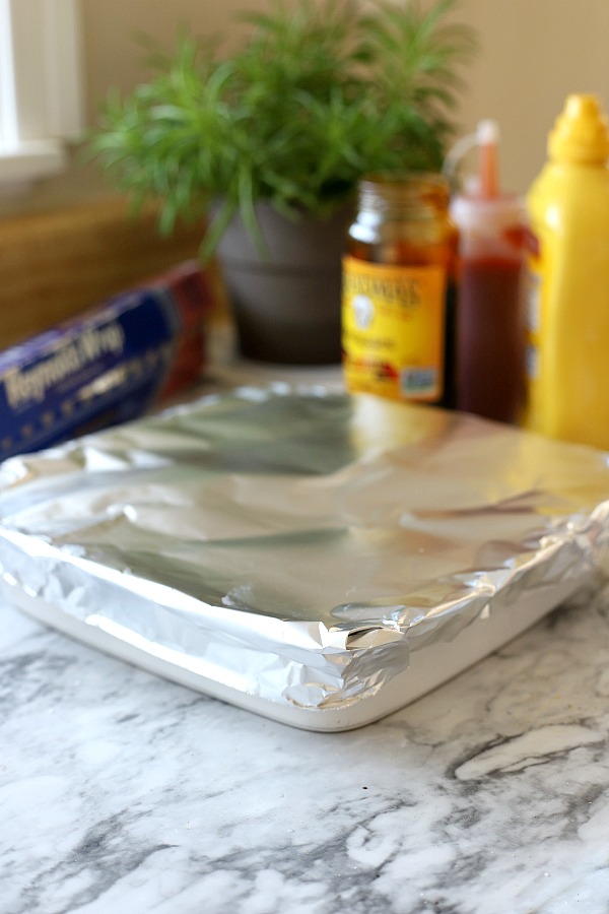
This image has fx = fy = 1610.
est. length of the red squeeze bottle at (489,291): 192 mm
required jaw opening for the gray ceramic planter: 109 mm
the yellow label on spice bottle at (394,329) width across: 62 mm
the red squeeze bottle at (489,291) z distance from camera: 1042 mm
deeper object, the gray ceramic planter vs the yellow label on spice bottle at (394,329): the gray ceramic planter
